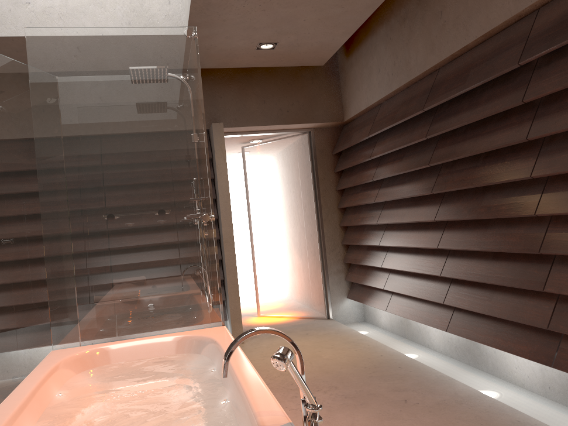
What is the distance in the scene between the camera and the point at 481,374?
11.1 feet

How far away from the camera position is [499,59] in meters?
2.79

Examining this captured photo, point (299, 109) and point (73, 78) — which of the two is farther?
point (299, 109)

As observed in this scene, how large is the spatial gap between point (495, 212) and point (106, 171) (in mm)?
2154

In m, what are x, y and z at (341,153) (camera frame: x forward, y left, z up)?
(5.48, -0.61, 0.63)

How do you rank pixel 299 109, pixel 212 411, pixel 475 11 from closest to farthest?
pixel 212 411 < pixel 475 11 < pixel 299 109

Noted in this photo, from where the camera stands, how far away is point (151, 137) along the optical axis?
9.42 ft

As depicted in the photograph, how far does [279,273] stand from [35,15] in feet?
11.2

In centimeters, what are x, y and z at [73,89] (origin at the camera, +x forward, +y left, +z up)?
(279, 113, 66)

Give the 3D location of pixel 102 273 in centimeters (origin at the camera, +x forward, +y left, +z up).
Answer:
(279, 97, -32)

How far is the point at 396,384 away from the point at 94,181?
2.11m

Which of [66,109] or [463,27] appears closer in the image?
[66,109]

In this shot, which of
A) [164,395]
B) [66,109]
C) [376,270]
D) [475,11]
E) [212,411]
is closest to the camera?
[212,411]

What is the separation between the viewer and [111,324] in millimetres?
2784

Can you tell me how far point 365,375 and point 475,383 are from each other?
675 mm

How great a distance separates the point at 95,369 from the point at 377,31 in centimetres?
334

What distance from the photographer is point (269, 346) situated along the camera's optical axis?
14.7 feet

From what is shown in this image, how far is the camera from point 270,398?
1.61 metres

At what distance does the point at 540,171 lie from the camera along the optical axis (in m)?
2.52

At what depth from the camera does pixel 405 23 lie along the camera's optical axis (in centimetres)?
382

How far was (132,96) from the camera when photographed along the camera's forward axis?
2858mm

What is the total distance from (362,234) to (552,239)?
2491 millimetres

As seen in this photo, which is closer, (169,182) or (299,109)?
(169,182)
